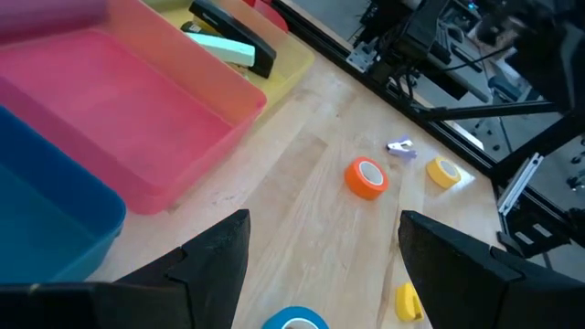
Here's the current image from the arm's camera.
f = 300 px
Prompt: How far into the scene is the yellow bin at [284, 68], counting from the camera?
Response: About 517 millimeters from the camera.

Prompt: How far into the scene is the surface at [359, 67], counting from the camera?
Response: About 687 millimeters from the camera.

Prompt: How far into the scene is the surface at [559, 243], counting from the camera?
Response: About 696 millimeters from the camera.

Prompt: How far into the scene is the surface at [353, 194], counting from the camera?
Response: About 422 millimeters from the camera.

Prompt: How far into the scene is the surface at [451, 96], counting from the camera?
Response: About 941 millimeters from the camera.

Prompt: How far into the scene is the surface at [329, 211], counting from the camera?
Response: About 378 millimeters from the camera.

